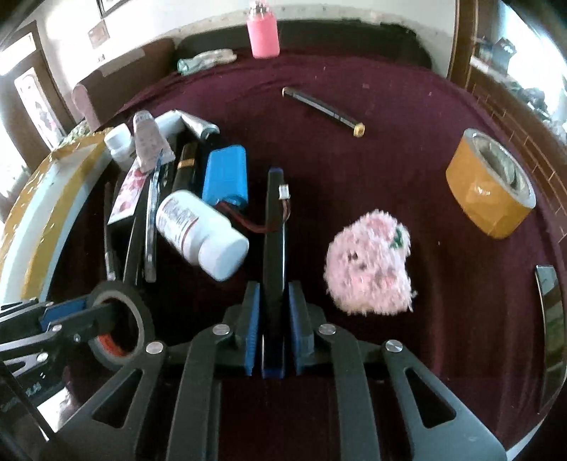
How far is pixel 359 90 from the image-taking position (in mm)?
241

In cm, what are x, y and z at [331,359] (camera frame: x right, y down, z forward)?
(1.9, 4.1, 6.1)

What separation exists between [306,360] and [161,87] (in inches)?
23.43

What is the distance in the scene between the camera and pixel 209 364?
58 millimetres

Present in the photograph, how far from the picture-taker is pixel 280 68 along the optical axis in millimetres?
330

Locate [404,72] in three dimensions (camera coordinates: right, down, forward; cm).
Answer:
(29.6, -36.3, 32.3)

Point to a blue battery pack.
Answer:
(224, 177)

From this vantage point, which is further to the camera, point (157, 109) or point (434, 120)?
point (157, 109)

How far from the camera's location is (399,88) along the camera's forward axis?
253mm

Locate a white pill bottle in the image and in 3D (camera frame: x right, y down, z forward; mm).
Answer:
[201,233], at (-41, 1, 122)

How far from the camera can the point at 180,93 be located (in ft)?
1.04

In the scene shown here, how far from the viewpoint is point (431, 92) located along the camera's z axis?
252 millimetres

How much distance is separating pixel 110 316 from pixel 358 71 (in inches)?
18.98

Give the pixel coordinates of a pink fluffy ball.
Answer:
(368, 262)

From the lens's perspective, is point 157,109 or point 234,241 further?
point 157,109

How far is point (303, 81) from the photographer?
0.887ft

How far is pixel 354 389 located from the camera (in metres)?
0.05

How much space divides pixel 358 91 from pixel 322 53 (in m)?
0.32

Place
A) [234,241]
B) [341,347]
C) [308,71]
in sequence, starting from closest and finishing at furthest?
1. [341,347]
2. [234,241]
3. [308,71]
